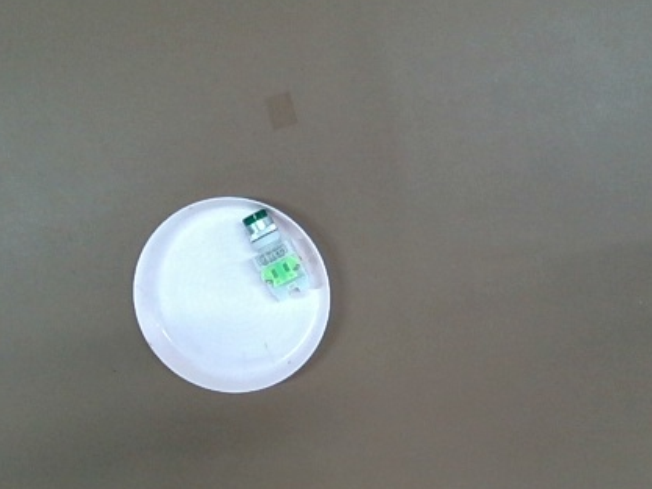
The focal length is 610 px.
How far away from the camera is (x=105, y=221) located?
0.584m

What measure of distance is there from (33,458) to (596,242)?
1.950 feet

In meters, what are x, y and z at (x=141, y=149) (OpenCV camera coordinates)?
(-0.172, -0.088, 0.576)

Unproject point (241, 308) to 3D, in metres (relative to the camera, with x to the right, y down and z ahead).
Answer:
(-0.081, 0.062, 0.580)

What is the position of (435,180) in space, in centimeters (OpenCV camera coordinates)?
(10.1, -5.8, 55.9)

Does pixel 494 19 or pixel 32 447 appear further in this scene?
pixel 32 447

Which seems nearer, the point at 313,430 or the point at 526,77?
the point at 526,77

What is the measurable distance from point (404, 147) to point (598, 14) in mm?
204

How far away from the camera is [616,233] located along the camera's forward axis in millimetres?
552

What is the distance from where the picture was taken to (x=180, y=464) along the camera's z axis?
59.9cm

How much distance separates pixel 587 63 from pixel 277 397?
0.420m

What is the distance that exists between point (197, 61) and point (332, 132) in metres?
0.138

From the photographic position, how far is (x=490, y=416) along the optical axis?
1.881ft

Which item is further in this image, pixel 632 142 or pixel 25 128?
pixel 25 128

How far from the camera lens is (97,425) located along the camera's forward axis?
60.1 centimetres

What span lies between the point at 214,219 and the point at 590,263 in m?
0.352

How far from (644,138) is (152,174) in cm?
45.2

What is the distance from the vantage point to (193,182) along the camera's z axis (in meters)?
0.575

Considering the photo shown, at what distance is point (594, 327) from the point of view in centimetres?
56.0

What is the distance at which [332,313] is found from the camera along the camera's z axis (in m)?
0.576

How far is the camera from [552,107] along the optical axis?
0.547m
